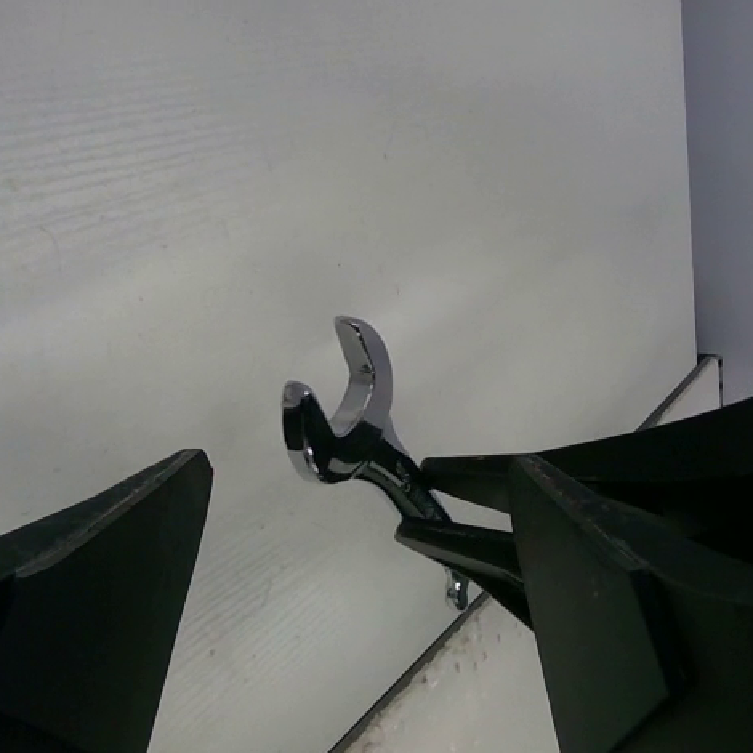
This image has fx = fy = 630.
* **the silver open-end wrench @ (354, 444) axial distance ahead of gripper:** 6 millimeters
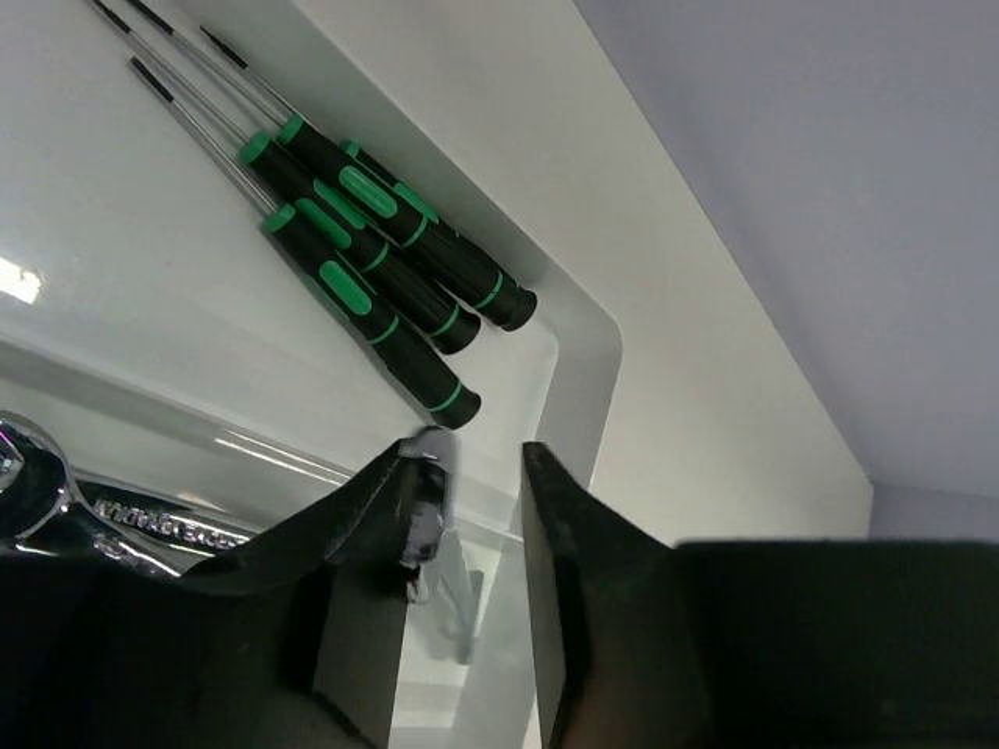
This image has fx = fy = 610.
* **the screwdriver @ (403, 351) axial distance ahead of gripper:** 59 millimeters
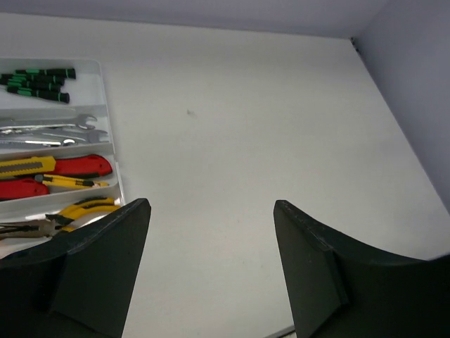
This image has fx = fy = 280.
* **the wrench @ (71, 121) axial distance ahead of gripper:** 291 millimeters
